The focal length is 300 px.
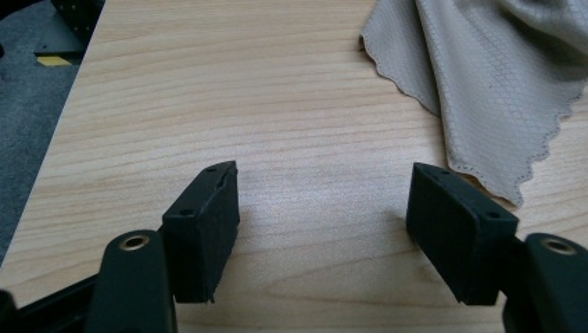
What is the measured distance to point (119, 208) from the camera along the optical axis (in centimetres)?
11.2

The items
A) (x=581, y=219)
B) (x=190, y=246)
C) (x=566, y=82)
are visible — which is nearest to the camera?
(x=190, y=246)

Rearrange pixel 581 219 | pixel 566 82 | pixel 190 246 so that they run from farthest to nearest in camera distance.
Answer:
pixel 566 82 → pixel 581 219 → pixel 190 246

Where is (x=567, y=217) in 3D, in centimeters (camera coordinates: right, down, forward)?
(9.7, 1.8, 10.5)

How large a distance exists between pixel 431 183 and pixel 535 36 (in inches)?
5.30

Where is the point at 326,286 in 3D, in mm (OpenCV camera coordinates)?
(11, 39, 98)

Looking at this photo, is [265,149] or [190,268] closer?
[190,268]

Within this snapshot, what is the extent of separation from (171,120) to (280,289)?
86 millimetres

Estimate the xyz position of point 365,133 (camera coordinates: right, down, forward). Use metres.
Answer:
(0.031, -0.014, 0.126)

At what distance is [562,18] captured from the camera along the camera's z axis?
133 millimetres

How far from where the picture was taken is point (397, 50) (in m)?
0.151

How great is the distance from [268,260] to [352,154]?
52mm

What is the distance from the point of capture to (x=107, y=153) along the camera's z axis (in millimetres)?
123

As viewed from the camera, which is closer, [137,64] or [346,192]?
[346,192]

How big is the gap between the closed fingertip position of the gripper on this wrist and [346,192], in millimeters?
10

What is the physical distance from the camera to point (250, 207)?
11.2cm

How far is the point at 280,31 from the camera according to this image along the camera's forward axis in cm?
16.1

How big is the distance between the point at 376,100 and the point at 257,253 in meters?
0.085

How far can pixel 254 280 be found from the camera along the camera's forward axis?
0.099 m

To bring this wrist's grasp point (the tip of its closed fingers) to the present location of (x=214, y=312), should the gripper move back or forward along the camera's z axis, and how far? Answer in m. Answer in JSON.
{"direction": "back", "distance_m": 0.018}

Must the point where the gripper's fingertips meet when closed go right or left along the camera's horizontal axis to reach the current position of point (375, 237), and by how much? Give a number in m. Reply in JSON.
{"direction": "right", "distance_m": 0.018}

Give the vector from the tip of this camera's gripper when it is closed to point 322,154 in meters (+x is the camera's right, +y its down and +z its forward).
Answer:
(0.001, -0.011, 0.009)

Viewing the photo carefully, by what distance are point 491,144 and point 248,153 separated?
9.7 cm

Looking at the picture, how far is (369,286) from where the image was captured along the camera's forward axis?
3.86 inches

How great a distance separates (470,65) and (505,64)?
1.7cm

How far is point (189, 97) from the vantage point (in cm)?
13.9

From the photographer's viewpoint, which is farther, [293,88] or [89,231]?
[293,88]
